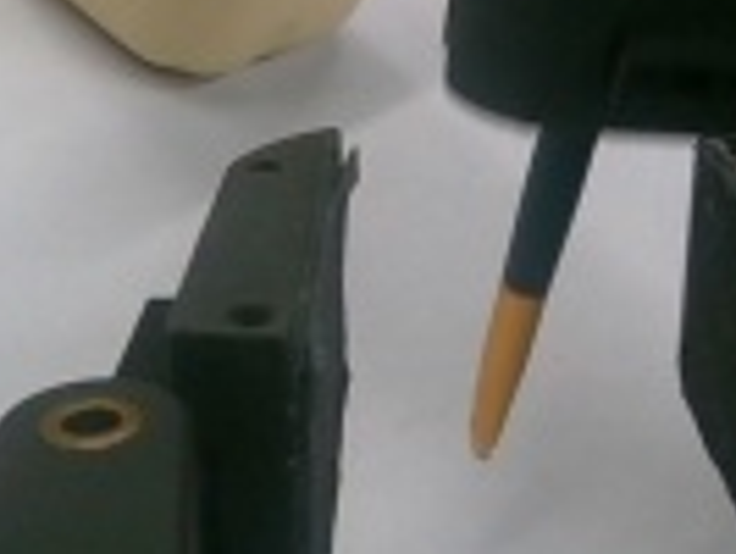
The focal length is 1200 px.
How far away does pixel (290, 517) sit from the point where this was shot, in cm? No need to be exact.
Approximately 8 centimeters.
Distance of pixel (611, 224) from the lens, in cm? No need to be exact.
33 centimeters or so.
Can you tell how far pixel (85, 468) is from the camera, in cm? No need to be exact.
That's 7 centimeters.
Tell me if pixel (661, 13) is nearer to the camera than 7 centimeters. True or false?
false
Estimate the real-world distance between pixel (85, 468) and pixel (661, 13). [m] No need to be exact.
About 0.09 meters.
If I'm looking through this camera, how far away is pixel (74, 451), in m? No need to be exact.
Pixel (74, 451) sits about 0.07 meters away.
